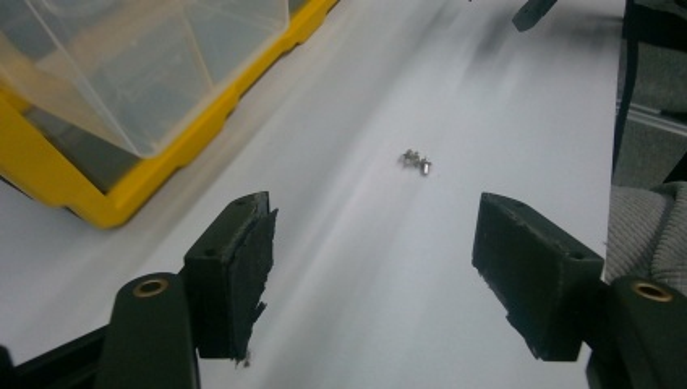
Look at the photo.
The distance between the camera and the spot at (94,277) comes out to two hundred forty-eight millimetres.
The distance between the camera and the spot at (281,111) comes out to three hundred thirty-six millimetres.
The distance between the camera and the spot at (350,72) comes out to three hundred sixty-six millimetres.
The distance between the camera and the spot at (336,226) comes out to two hundred seventy-one millimetres.
